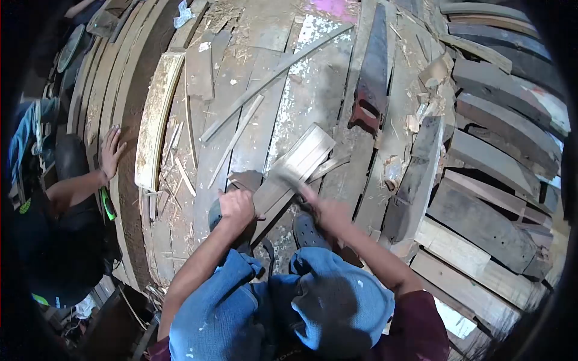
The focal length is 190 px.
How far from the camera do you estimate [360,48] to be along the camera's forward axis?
46.5 cm

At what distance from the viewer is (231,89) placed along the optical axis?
48.2cm

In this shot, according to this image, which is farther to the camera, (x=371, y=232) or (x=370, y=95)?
(x=371, y=232)

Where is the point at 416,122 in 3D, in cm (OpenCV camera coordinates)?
(42.8, -19.7, 51.9)

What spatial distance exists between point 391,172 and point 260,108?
45.8 centimetres

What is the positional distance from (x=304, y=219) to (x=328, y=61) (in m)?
0.493

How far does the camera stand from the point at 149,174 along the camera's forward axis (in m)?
0.483

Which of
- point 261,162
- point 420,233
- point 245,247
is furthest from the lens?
point 420,233

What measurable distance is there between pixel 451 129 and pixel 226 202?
0.877 metres

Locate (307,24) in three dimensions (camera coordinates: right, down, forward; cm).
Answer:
(4.6, -50.5, 44.6)

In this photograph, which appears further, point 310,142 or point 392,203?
point 392,203

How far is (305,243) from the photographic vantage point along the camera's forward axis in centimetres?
53.3

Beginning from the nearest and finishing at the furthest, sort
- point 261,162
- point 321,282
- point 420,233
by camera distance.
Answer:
point 321,282 < point 261,162 < point 420,233

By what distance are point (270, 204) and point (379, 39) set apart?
0.669 meters

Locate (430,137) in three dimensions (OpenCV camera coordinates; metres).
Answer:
(0.441, -0.134, 0.464)

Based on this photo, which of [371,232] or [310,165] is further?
[371,232]

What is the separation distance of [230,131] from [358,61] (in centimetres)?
45.9

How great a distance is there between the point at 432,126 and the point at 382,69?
0.829 feet

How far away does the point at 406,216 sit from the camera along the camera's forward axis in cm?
49.9

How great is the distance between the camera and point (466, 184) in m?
0.435

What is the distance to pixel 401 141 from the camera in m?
0.550

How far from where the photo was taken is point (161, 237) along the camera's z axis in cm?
58.8

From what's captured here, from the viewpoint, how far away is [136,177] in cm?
48.4
